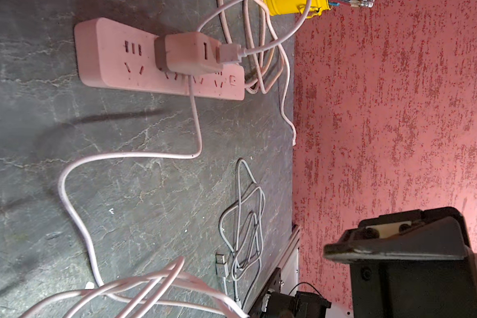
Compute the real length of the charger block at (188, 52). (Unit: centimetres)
Around 5.5 centimetres.
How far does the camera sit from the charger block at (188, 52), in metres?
Around 0.224 metres.
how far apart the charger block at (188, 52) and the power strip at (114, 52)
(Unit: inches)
Around 2.1 inches.
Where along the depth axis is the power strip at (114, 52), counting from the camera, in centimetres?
Around 20.2 centimetres.
